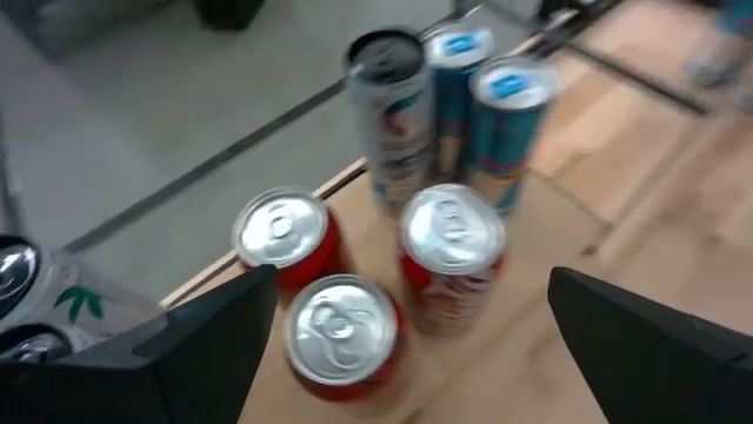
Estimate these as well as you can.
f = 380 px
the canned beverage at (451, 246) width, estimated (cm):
5.3
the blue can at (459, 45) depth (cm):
26.7
